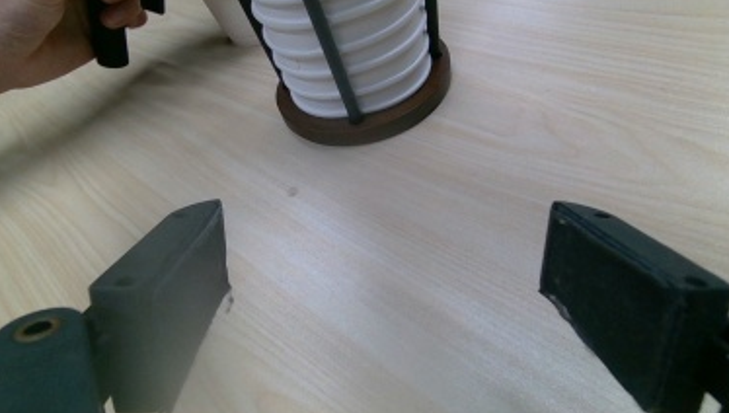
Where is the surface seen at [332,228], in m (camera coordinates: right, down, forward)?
(-0.015, 0.010, 0.199)

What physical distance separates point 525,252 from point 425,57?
11.8 centimetres

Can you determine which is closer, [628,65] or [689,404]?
[689,404]

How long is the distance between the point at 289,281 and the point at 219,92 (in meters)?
0.177

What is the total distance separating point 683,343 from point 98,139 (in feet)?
1.128

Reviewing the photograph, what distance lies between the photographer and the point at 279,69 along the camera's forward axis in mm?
247

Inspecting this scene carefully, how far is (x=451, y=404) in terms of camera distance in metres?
0.142

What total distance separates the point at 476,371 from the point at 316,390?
57 millimetres

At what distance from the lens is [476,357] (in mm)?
150

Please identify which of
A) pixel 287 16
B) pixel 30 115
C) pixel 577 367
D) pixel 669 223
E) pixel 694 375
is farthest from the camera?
pixel 30 115

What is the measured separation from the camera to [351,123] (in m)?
0.224

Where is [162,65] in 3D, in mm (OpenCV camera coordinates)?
(-172, -120, 349)

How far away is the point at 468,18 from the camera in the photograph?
0.935 feet

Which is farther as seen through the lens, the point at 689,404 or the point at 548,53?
the point at 548,53

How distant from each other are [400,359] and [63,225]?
22.0 cm

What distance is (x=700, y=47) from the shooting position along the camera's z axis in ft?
0.718

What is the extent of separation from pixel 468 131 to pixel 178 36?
0.301 m

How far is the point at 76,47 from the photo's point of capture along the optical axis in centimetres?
29.6

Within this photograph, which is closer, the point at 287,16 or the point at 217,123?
the point at 287,16

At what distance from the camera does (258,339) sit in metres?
0.172

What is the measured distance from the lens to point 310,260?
0.191 m

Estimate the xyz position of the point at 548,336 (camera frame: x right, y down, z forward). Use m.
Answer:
(0.063, 0.045, 0.149)

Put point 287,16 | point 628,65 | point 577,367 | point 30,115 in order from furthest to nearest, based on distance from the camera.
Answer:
point 30,115, point 628,65, point 287,16, point 577,367
